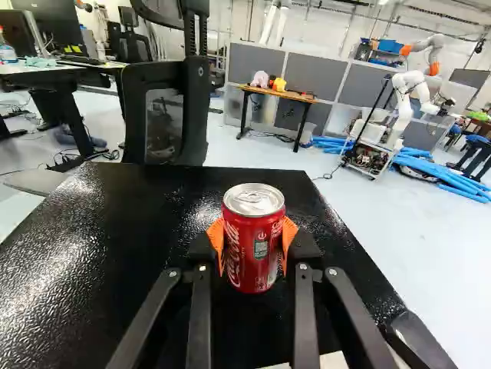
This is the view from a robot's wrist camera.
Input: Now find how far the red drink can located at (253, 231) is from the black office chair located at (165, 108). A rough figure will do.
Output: 0.51 meters
